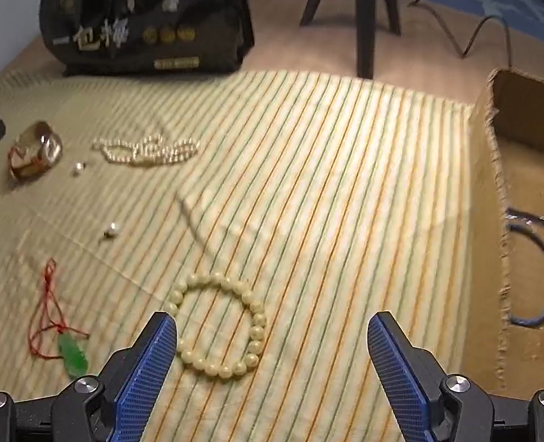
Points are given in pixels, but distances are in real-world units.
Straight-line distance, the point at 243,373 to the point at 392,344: ten centimetres.
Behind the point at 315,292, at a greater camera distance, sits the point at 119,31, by nine centimetres.
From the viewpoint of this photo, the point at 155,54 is twenty-eight centimetres away.
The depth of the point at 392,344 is nine centimetres.
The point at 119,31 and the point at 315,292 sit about thirty centimetres from each other.
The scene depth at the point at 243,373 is sixteen centimetres.
